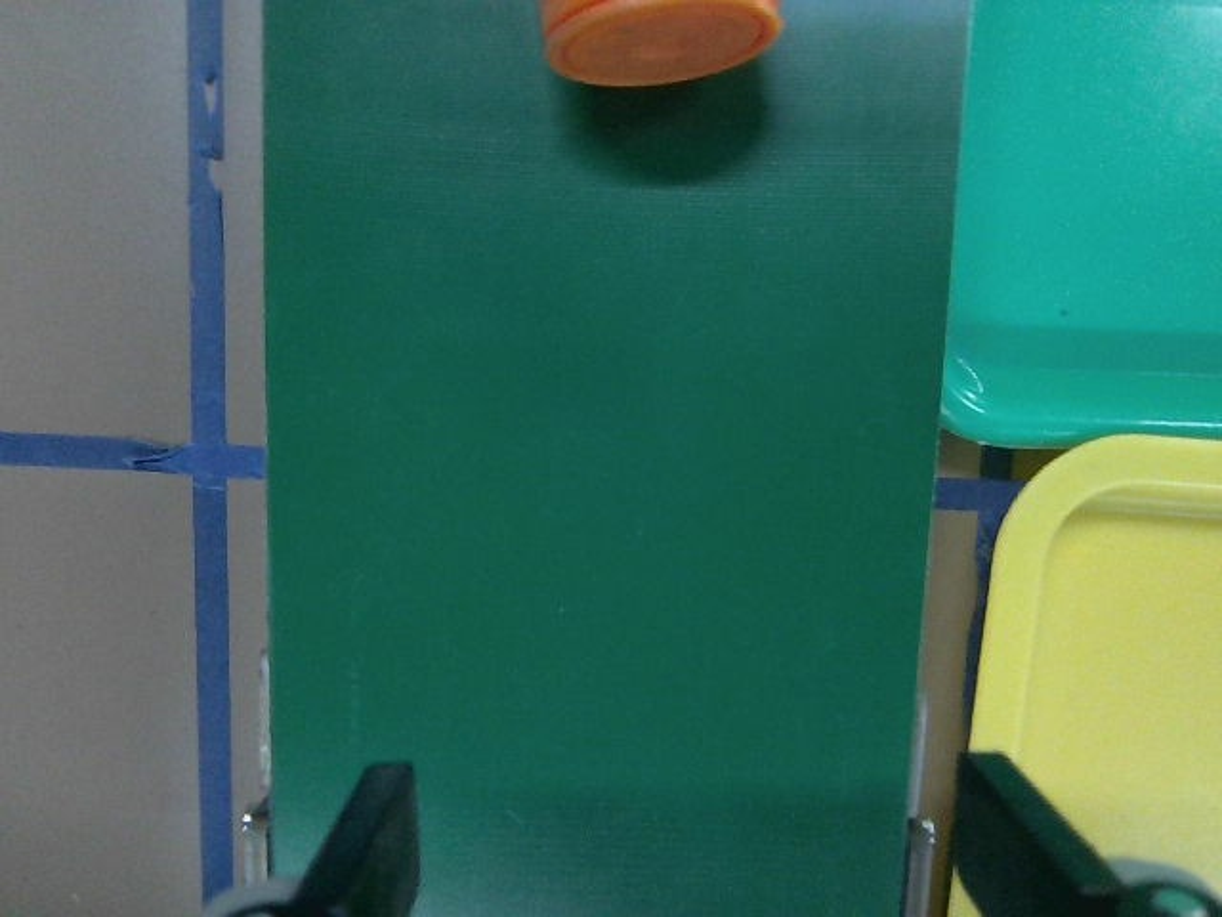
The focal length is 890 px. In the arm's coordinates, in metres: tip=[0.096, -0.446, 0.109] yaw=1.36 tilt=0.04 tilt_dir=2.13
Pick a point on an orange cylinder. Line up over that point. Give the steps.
Orange cylinder: pixel (604, 42)
Going straight down, the gripper lands at: (661, 694)
Error right in the picture ≈ -0.011 m
Error up in the picture ≈ 0.134 m
Picture right, in the arm's axes = (cos(yaw), sin(yaw)) = (cos(1.36), sin(1.36)) = (0.209, 0.978)
Picture up, in the arm's axes = (-sin(yaw), cos(yaw)) = (-0.978, 0.209)
Move = error right · picture right + error up · picture up = -0.011 · (0.209, 0.978) + 0.134 · (-0.978, 0.209) = (-0.133, 0.017) m
Target = tip + move = (0.096, -0.446) + (-0.133, 0.017) = (-0.037, -0.429) m
Length of the move = √((-0.133)² + 0.017²) = 0.134 m
Lined up already (within 0.02 m)? 0.134 ≥ 0.02, so no
